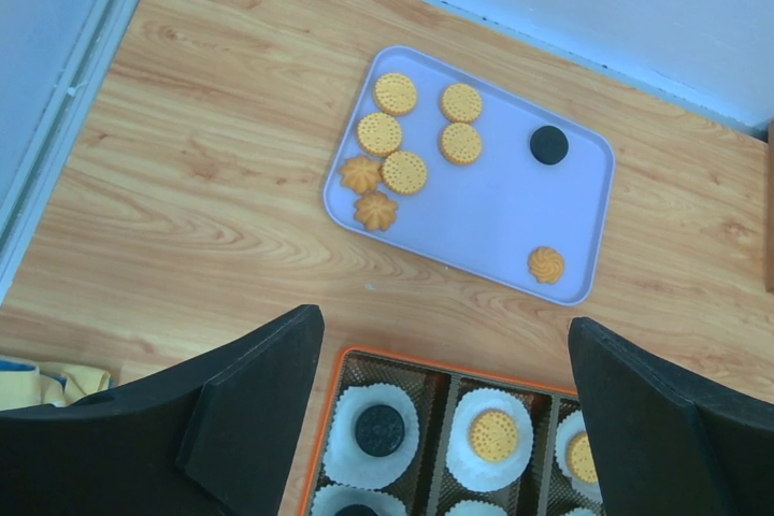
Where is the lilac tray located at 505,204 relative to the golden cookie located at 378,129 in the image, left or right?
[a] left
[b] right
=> [b]
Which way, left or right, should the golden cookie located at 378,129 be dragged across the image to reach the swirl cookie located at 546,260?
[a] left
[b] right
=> [b]
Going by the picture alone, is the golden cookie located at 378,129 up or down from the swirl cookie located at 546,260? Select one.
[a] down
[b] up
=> [b]
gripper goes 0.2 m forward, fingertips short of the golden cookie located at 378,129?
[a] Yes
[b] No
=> [a]
